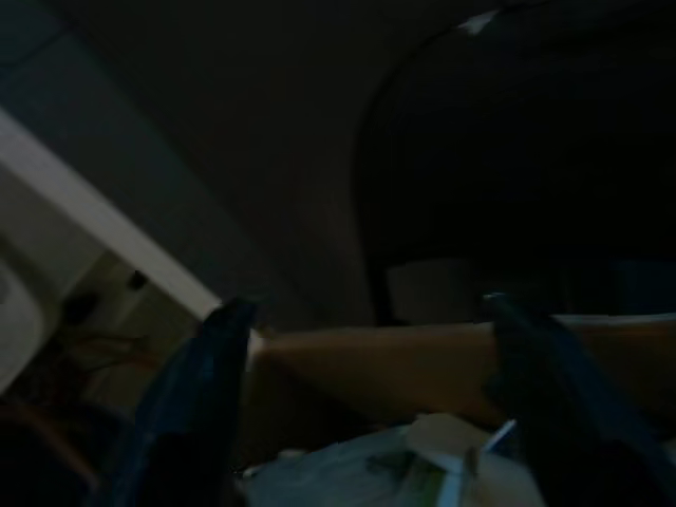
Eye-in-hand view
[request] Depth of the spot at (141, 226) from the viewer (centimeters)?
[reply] 61
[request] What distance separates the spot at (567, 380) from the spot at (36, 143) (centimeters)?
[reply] 62
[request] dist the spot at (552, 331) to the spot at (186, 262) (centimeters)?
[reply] 66
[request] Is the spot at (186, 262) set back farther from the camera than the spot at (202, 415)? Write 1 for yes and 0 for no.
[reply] 1
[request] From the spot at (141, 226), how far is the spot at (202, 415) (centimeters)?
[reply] 61
